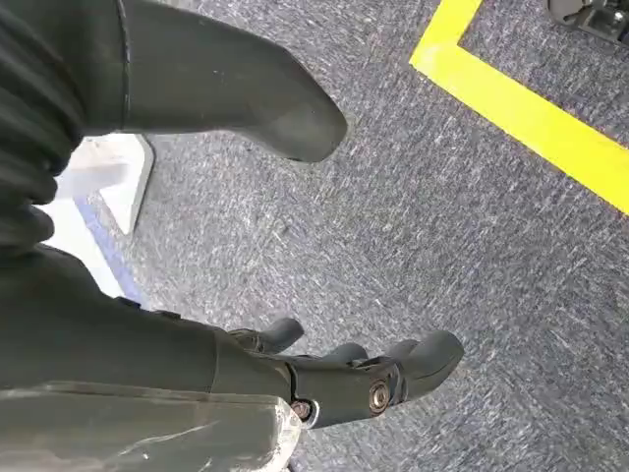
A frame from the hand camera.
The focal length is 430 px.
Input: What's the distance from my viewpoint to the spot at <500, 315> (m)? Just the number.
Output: 0.606
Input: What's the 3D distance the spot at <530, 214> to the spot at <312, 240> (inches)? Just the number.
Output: 16.9
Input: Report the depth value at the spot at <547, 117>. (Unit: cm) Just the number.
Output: 53.8
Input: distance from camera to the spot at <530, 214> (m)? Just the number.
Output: 0.564
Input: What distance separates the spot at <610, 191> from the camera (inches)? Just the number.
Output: 19.4
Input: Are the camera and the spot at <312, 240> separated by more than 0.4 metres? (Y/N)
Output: Y
